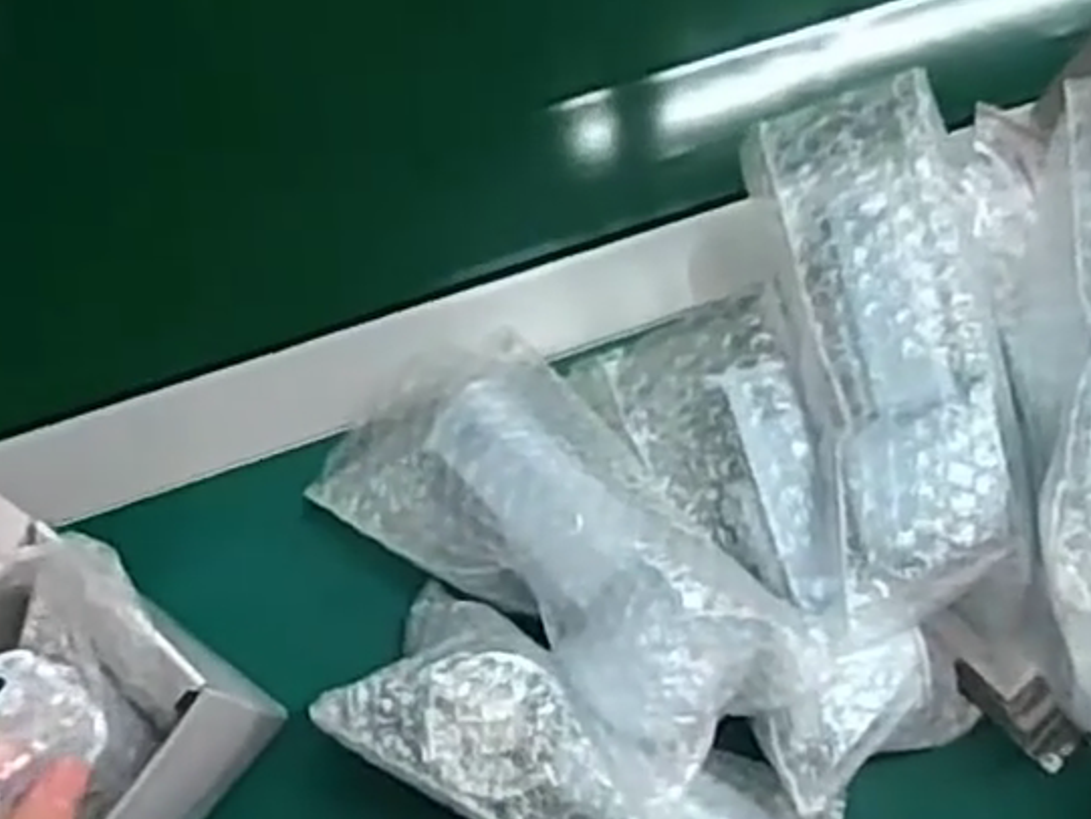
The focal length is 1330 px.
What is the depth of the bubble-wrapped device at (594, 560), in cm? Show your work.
Endpoints: (384, 405), (793, 732)
Actual size: about 19.9 cm
Apparent size = sqrt((793 - 384)^2 + (732 - 405)^2) = 524 px
Depth = focal length * actual size / apparent size = 1330 * 19.9 / 524 = 50.5 cm
